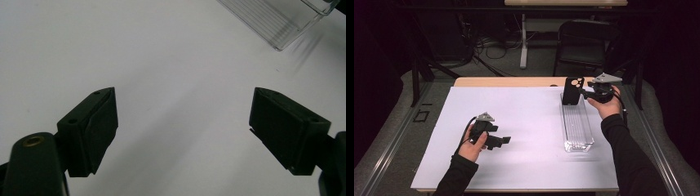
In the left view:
What's the depth to pixel (330, 72) in meters? Leave out the unit.
0.293
Tell me the distance from the camera to pixel (179, 163). In meters, please. Leave out the unit.
0.175
Length of the straight line joining pixel (323, 52) and pixel (125, 72) in meters? Leave out the unit.
0.342
From this vantage point, how far off is pixel (227, 59) in meters? Leave out the unit.
0.250
At what distance from the camera does pixel (315, 185) appear in meters? Leave out the unit.
0.199
Is pixel (323, 52) nearer the camera than pixel (315, 172), or is it the reverse?
pixel (315, 172)
Camera distance of pixel (125, 72) in meters? Leave out the unit.
0.204
How far is pixel (315, 172) to pixel (315, 185) in meters? Leave out the unit.
0.014
